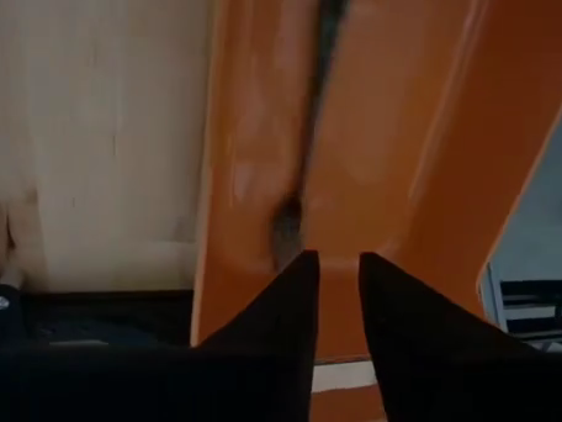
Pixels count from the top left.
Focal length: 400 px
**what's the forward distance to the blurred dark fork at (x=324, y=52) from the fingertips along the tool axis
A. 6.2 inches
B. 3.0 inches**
A

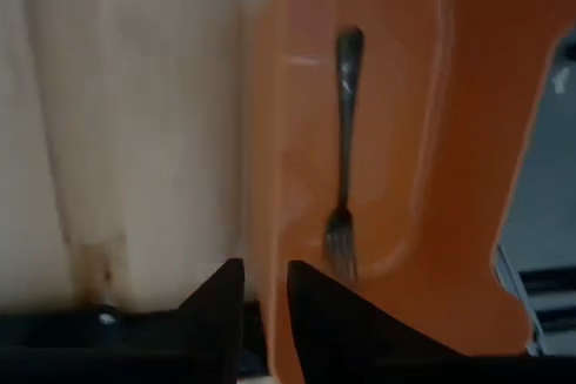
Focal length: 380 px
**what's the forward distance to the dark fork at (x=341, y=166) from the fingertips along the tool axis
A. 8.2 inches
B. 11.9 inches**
A

